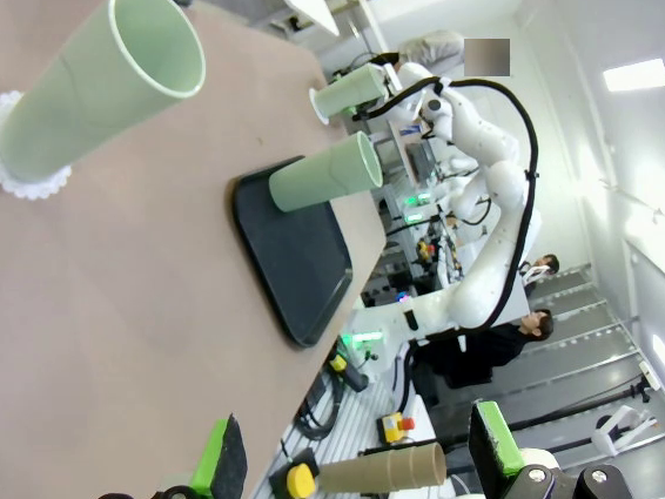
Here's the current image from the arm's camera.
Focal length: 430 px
(1) Compare the depth of the spot at <347, 372> and the spot at <407, 245>. Which is farther?
[A] the spot at <347, 372> [B] the spot at <407, 245>
Solution: B
(2) depth of the spot at <150, 274>
[A] 0.38 meters [B] 0.25 meters
Solution: A
(3) How far does the spot at <573, 160> lie from the point of view of this shot?
[A] 7.74 meters [B] 4.39 meters
Solution: B
(4) How far is the spot at <569, 365> from where the picture was taken?
[A] 3.87 meters [B] 0.98 meters [C] 1.95 meters [D] 0.49 meters
Solution: A
(5) depth of the spot at <605, 261>
[A] 4.31 meters [B] 2.41 meters
Solution: A
(6) Is the spot at <336, 402> more distant from the camera than 2 meters?
[A] No [B] Yes
Solution: A
(7) What's the spatial distance between the spot at <605, 261> and the spot at <407, 245>?
[A] 3.27 meters [B] 7.04 meters [C] 15.13 meters [D] 1.52 meters
Solution: A
